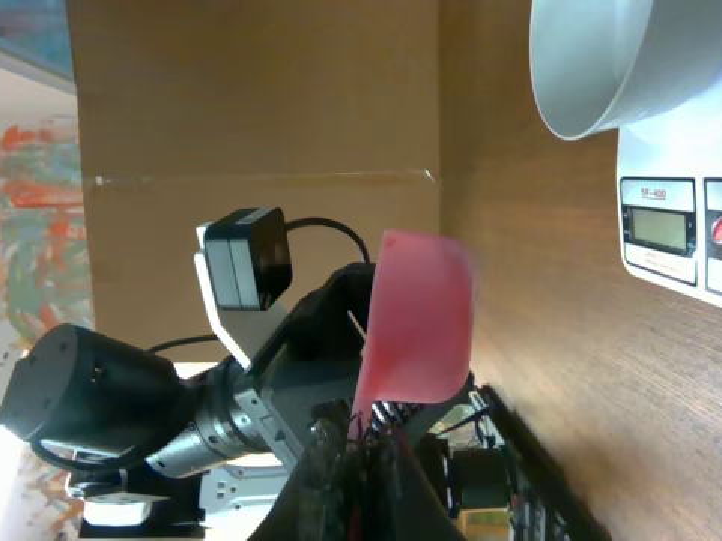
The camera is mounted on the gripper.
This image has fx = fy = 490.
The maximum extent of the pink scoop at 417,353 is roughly 39 mm.
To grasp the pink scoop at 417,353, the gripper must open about 23 mm.
